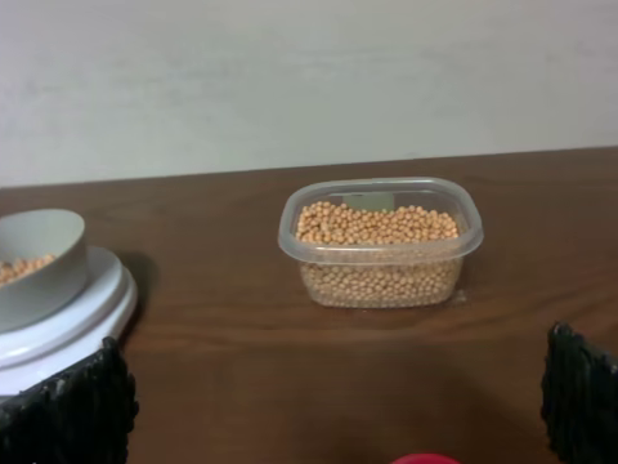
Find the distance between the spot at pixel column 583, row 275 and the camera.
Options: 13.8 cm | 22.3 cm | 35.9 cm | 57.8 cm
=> 35.9 cm
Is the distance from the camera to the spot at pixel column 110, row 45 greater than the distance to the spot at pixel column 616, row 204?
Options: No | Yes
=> Yes
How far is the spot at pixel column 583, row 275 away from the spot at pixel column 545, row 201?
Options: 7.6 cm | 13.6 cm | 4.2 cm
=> 13.6 cm
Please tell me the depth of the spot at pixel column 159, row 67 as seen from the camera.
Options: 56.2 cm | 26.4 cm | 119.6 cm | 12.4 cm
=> 56.2 cm
